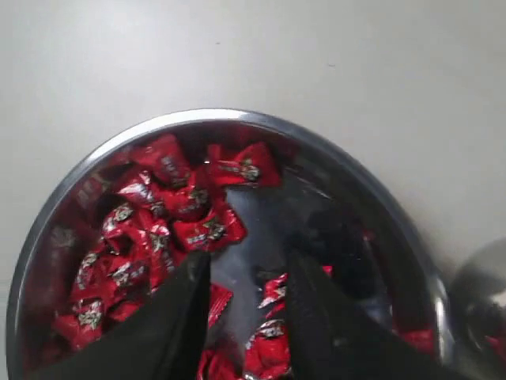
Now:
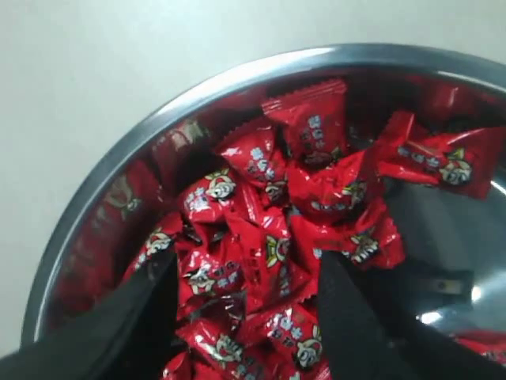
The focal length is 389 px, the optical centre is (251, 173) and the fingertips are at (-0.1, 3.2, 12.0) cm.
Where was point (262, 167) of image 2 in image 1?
[144, 194]
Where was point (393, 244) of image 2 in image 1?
[233, 224]
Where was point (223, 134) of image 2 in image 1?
[119, 180]
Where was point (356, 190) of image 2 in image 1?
[197, 195]
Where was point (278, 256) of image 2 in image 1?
[159, 244]
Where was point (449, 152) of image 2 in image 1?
[242, 161]
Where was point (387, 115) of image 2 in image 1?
[209, 149]
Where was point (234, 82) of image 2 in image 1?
[113, 146]
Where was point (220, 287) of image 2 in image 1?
[134, 278]
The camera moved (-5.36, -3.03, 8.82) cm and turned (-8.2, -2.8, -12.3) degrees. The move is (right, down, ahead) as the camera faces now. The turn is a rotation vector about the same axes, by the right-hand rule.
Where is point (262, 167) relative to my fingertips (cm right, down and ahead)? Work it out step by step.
Same point in image 1: (144, 194)
Lens distortion: small
Corrected for the turn = (144, 194) rotated by (8.2, 2.8, 12.3) degrees = (167, 118)
Disparity in x = 167 − 262 = -95 px
Pixels from centre = 167 − 251 = -84 px
Depth = (focal length × move right − pixels from centre × move ahead) ÷ disparity = (389 × (-5.36) − (-84) × 8.82) ÷ (-95) = (-2085.04 − (-740.88)) ÷ (-95) = -1344.16 ÷ (-95) = 14.1 cm
Right of the camera = (x − centre x) × depth ÷ focal length = (262 − 251) × 14.1 ÷ 389 = 0.4 cm
Down from the camera = (y − centre y) × depth ÷ focal length = (167 − 173) × 14.1 ÷ 389 = -0.2 cm
Offset = (right, down, depth) − fingertips = (0.4, -0.2, 14.1) − (-0.1, 3.2, 12.0) = (0.5, -3.4, 2.1) cm
Between the fingers? no
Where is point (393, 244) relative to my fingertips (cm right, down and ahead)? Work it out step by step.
Same point in image 1: (233, 224)
Lens distortion: small
Corrected for the turn = (233, 224) rotated by (8.2, 2.8, 12.3) degrees = (248, 165)
Disparity in x = 248 − 393 = -145 px
Pixels from centre = 248 − 251 = -3 px
Depth = (focal length × move right − pixels from centre × move ahead) ÷ disparity = (389 × (-5.36) − (-3) × 8.82) ÷ (-145) = (-2085.04 − (-26.46)) ÷ (-145) = -2058.58 ÷ (-145) = 14.2 cm
Right of the camera = (x − centre x) × depth ÷ focal length = (393 − 251) × 14.2 ÷ 389 = 5.2 cm
Down from the camera = (y − centre y) × depth ÷ focal length = (244 − 173) × 14.2 ÷ 389 = 2.6 cm
Offset = (right, down, depth) − fingertips = (5.2, 2.6, 14.2) − (-0.1, 3.2, 12.0) = (5.3, -0.6, 2.2) cm
Between the fingers? no
